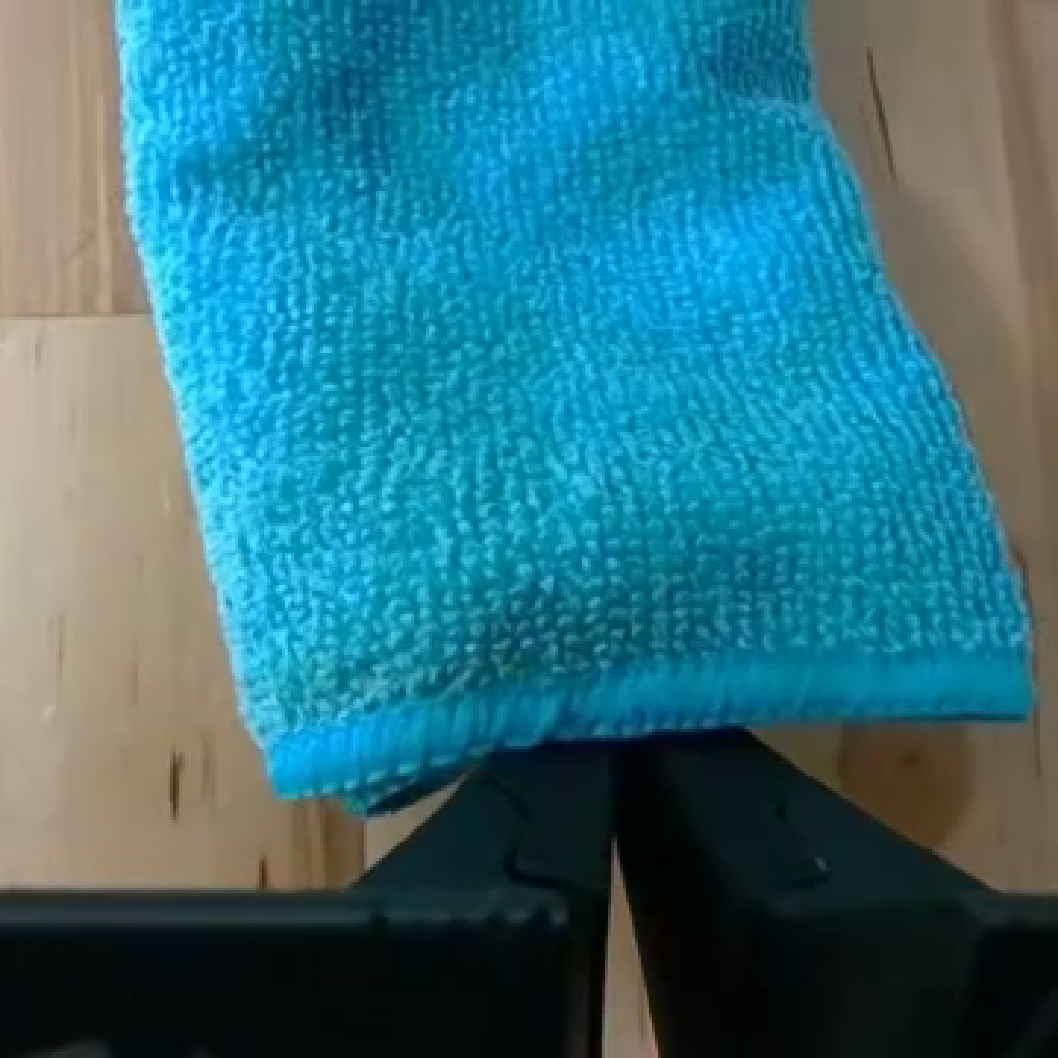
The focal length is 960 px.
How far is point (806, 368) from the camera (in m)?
0.100
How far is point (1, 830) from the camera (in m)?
0.107
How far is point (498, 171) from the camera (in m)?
0.105
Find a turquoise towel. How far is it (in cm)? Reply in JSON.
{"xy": [601, 515], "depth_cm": 8.9}
